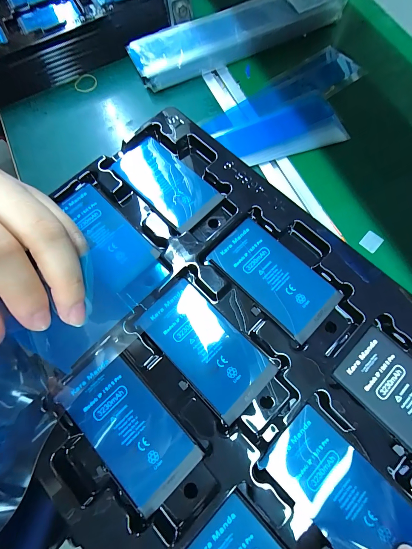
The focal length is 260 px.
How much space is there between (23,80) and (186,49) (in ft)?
0.774

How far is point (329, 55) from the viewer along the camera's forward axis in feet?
1.298

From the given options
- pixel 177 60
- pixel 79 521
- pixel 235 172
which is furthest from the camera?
pixel 177 60

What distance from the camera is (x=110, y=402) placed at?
0.162 meters

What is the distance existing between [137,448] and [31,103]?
0.482m

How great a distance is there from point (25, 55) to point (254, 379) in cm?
50.6

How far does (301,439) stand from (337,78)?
0.461m

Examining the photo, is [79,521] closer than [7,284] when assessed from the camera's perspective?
No

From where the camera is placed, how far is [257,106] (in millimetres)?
376

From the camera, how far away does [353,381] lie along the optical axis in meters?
0.154

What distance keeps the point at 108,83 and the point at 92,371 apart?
44.7 centimetres

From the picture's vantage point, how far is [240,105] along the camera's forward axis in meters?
0.380

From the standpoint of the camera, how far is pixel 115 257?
190 millimetres

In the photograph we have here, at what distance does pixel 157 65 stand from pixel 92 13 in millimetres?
158

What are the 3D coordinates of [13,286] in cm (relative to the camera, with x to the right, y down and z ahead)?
(-8.2, 0.5, 11.9)

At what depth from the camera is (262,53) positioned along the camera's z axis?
0.409 m

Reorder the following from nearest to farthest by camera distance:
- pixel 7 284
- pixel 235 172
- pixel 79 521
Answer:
1. pixel 7 284
2. pixel 79 521
3. pixel 235 172

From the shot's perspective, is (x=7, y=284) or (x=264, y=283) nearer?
(x=7, y=284)

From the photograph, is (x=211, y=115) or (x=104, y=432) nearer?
(x=104, y=432)

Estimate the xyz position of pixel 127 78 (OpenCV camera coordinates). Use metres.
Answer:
(-0.119, -0.301, 0.414)

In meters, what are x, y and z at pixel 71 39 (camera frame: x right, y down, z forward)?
(-0.187, -0.329, 0.382)

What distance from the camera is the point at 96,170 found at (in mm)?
209

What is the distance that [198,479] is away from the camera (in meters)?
0.152
